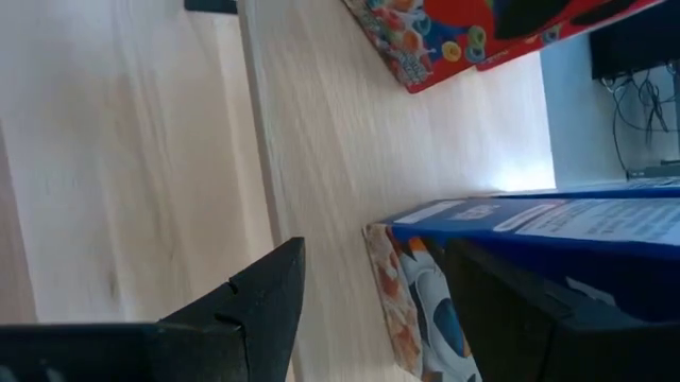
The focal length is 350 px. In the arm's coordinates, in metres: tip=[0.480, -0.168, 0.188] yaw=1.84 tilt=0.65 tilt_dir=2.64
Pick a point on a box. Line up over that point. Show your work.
Box: at (598, 244)
Where the gripper would land: (321, 241)
Error right in the picture ≈ 0.024 m
Error up in the picture ≈ 0.004 m
Picture right, in the arm's axes = (cos(yaw), sin(yaw)) = (cos(1.84), sin(1.84)) = (-0.266, 0.964)
Picture up, in the arm's axes = (-sin(yaw), cos(yaw)) = (-0.964, -0.266)
Move = error right × picture right + error up × picture up = 0.024 × (-0.266, 0.964) + 0.004 × (-0.964, -0.266) = (-0.010, 0.022) m
Goal = tip + move = (0.480, -0.168) + (-0.010, 0.022) = (0.470, -0.146) m
Length of the move = √((-0.010)² + 0.022²) = 0.024 m
Already lined up (within 0.02 m)? 0.024 ≥ 0.02, so no
